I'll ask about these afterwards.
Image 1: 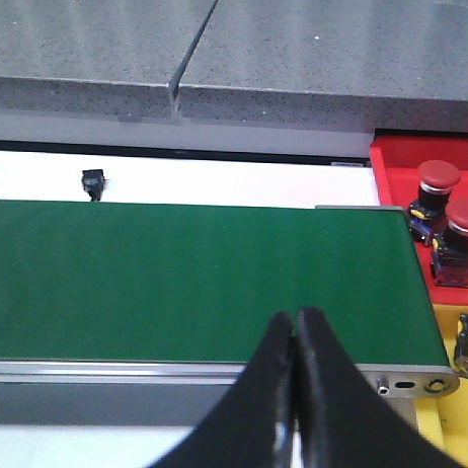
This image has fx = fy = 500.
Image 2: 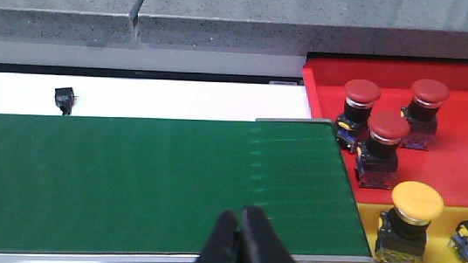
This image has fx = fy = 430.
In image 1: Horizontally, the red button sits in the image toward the right.
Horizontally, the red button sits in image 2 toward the right.
